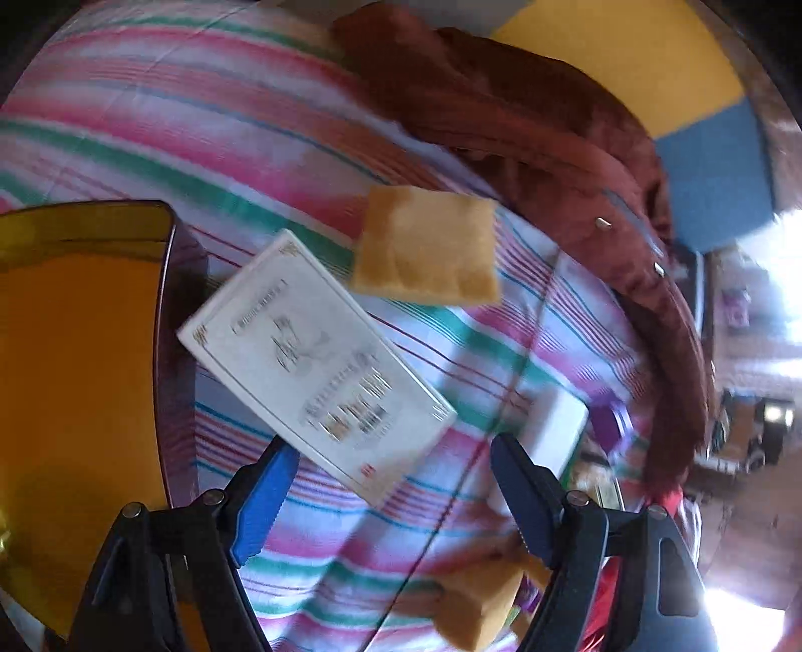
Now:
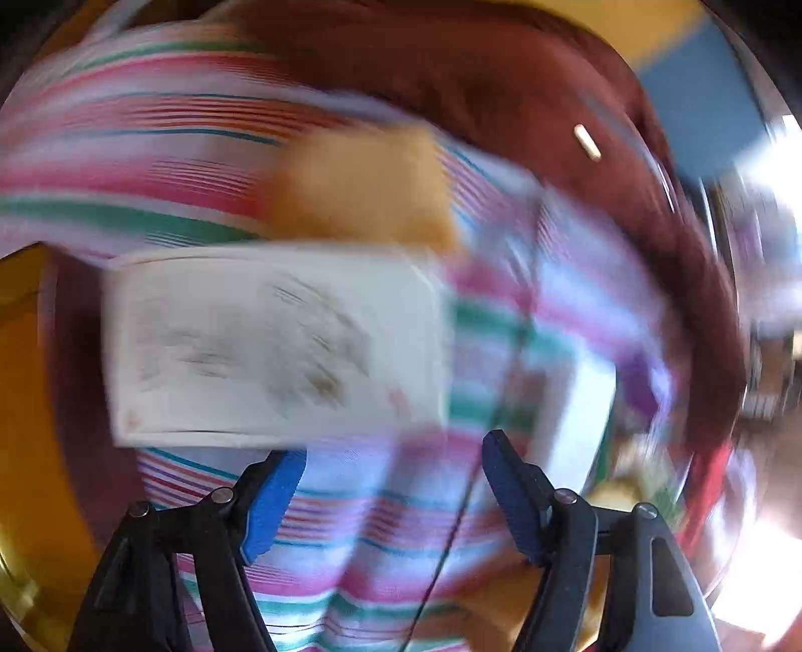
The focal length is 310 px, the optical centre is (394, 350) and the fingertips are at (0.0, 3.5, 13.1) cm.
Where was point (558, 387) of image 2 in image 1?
[541, 410]
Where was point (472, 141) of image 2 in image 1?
[516, 208]
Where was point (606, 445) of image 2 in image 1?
[571, 463]
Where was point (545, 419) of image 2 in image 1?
[528, 433]
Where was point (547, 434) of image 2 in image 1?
[528, 445]
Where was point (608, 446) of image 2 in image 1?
[573, 464]
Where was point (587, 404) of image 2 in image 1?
[562, 427]
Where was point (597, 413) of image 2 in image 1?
[569, 436]
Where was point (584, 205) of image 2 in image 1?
[590, 274]
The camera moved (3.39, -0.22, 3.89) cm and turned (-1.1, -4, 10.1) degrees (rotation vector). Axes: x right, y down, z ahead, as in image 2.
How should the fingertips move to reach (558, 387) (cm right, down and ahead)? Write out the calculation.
In image 1: (541, 410)
Lens distortion: too large to triangulate
Estimated depth ≈ 14.5 cm
Right of the camera ≈ 8.6 cm
Down from the camera ≈ 2.0 cm
From the fingertips = (right, down, depth) − fingertips = (8.6, 2.0, 14.5) − (0.0, 3.5, 13.1) = (8.6, -1.5, 1.4) cm
If I closed now, would that point be between the fingertips? no
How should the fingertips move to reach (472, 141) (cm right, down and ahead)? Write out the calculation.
In image 1: (516, 208)
Lens distortion: large, but it has little effect on this depth
Without the rotation = (516, 208) rotated by (1.1, 4, -10.1) degrees = (514, 175)
Disparity in x = 514 − 472 = 42 px
Pixels from centre = 514 − 394 = 120 px
Depth = (focal length × move right − pixels from centre × move ahead) / disparity = (310 × 3.39 − 120 × 3.89) / 42 = (1050.9 − 466.8) / 42 = 584.1 / 42 = 13.9 cm
Right of the camera ≈ 4.4 cm
Down from the camera ≈ -11.6 cm
From the fingertips = (right, down, depth) − fingertips = (4.4, -11.6, 13.9) − (0.0, 3.5, 13.1) = (4.4, -15.1, 0.8) cm
If I closed now, would that point be between the fingertips? no
